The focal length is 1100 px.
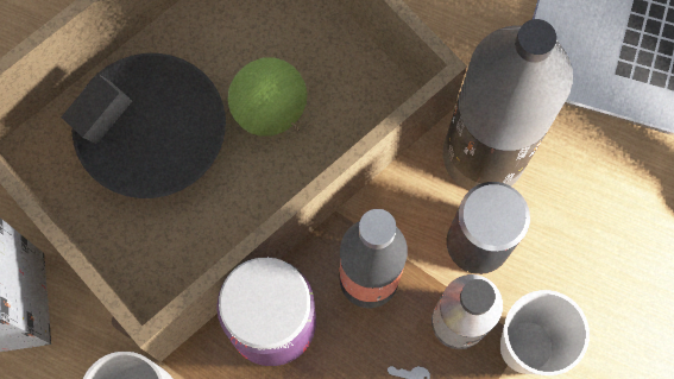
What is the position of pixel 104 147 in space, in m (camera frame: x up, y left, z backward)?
(0.043, 0.240, -1.135)

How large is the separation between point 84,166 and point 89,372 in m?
0.22

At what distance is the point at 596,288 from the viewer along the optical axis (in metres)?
1.11

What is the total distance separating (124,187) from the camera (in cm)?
111.1

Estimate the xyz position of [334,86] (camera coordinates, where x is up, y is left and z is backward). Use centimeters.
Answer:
(11.0, 0.2, -116.3)

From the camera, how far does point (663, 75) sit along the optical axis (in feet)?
3.79

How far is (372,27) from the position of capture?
1.15 m

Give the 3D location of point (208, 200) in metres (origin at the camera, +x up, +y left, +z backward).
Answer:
(-0.011, 0.132, -1.130)

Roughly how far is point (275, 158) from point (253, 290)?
205 millimetres

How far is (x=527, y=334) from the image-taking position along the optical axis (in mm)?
1093

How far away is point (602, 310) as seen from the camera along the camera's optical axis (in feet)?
3.62

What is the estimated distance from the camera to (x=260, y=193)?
3.715 ft

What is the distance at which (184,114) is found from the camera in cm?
115.0

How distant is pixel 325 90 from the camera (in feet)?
3.81
